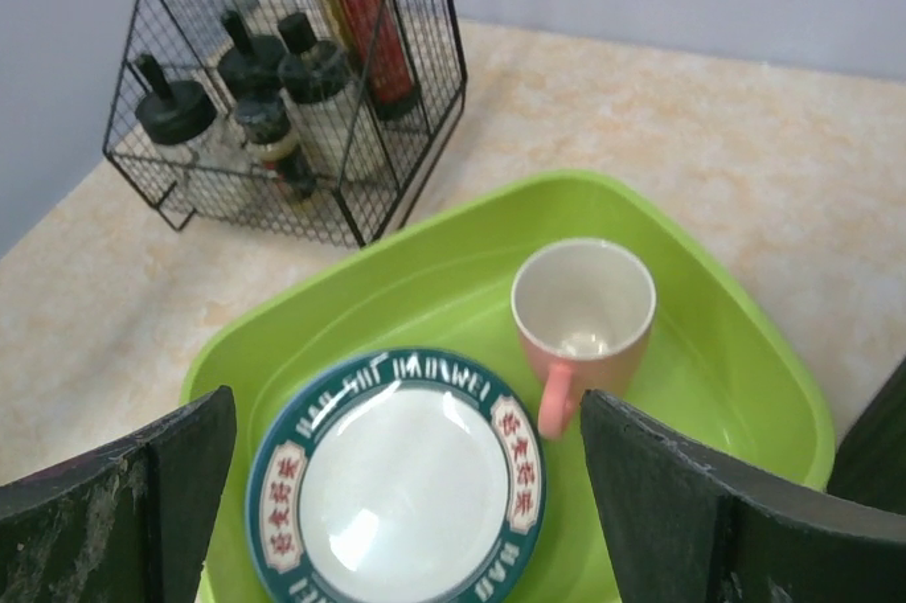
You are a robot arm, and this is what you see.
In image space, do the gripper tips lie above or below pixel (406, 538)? above
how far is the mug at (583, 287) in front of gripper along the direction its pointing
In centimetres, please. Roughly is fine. around 17 centimetres
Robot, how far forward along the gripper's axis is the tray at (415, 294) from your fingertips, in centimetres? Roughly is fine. around 23 centimetres
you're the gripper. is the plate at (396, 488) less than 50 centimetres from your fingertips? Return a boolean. true
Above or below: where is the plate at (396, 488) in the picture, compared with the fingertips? below
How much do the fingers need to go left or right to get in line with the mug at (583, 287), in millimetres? right: 109 millimetres
